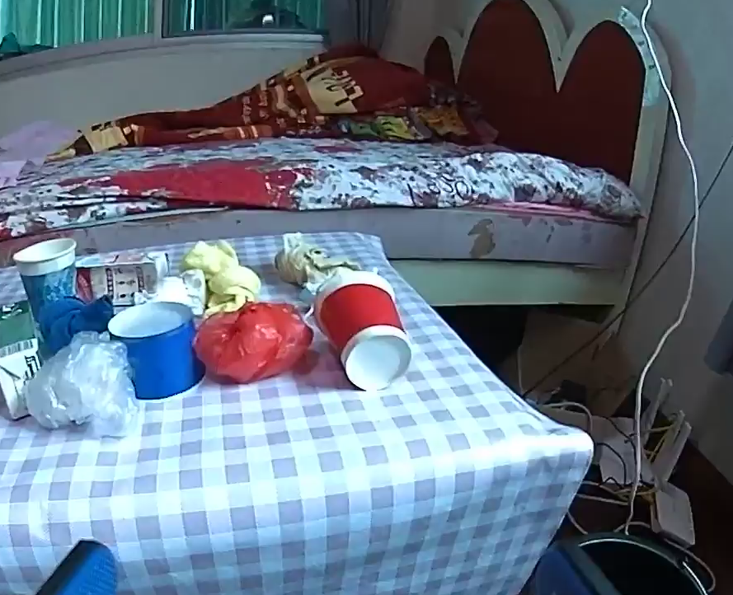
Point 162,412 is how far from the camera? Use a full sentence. Looking through the camera, point 162,412 is about 13.3 in away.
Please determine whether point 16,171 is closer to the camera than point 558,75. yep
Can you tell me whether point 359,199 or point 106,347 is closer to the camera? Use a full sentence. Between point 106,347 and point 359,199, the nearer to the camera turns out to be point 106,347.
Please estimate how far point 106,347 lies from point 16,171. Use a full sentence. Measured point to point, point 106,347 and point 16,171 are 44.3 in apart.
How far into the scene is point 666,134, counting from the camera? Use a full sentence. Measured from the camera, point 666,134 is 39.3 in away.
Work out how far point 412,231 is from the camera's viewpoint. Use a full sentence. The distance between the lens and point 412,231 is 35.6 in.
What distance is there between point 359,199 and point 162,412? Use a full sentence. In the real scene, point 359,199 and point 162,412 are separated by 23.0 in, point to point.
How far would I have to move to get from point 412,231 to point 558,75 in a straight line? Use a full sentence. The estimated distance from point 558,75 to point 412,231 is 31.9 in.
